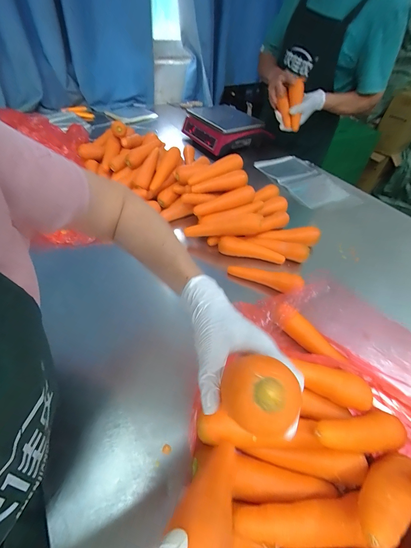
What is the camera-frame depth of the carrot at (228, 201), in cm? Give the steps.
Edge pixels: (193, 212), (255, 192)
Physical size parallel to the image plane: about 18.7 cm
Apparent size = sqrt((255 - 193)^2 + (212 - 192)^2) = 65 px
Focal length: about 240 px
Distance from the camera = focal length * physical size / apparent size = 240 * 18.7 / 65 = 69.0 cm
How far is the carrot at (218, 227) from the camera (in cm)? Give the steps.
Edge pixels: (184, 234), (262, 222)
Physical size parallel to the image plane: about 20.4 cm
Apparent size = sqrt((262 - 184)^2 + (234 - 222)^2) = 79 px
Distance from the camera = focal length * physical size / apparent size = 240 * 20.4 / 79 = 62.0 cm
